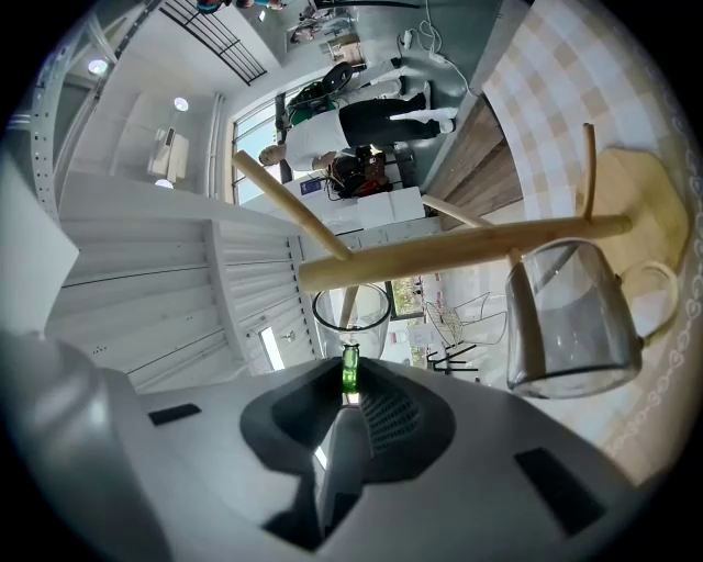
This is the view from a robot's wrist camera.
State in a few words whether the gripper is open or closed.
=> Mostly closed
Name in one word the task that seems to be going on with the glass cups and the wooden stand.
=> Hanging
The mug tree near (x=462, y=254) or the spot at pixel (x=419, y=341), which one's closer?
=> The mug tree near (x=462, y=254).
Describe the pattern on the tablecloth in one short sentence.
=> The tablecloth has a beige and white checked pattern.
